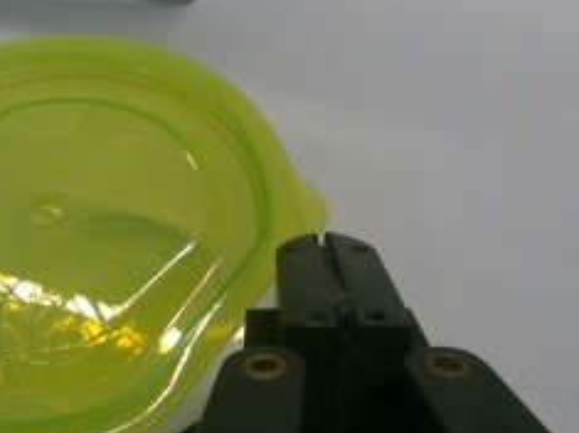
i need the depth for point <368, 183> Approx. 203 mm
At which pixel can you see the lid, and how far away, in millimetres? <23, 237>, 169 mm
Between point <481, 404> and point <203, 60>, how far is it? Approx. 200 mm
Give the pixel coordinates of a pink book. I can't see the pink book here.
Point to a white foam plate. No white foam plate in view, so I can't say.
